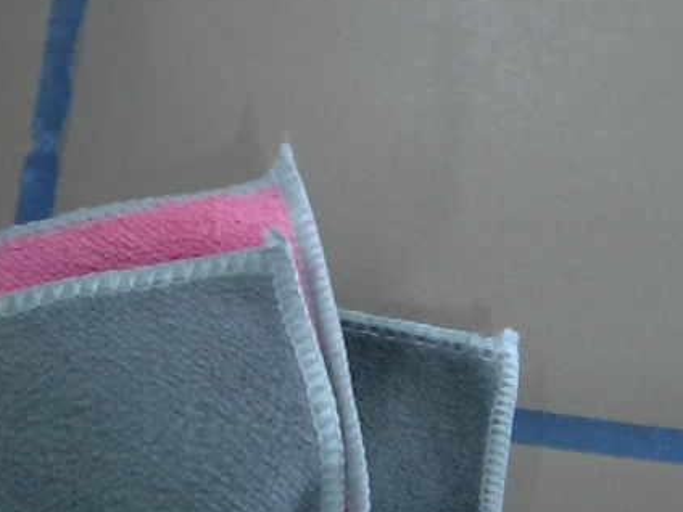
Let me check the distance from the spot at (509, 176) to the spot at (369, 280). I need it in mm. 53 mm.
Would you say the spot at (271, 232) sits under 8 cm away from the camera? Nope.
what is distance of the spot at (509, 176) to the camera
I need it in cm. 23 cm.
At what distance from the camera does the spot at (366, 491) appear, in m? 0.17 m.
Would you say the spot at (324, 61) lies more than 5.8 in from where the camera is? Yep.
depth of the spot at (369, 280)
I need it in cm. 22 cm.
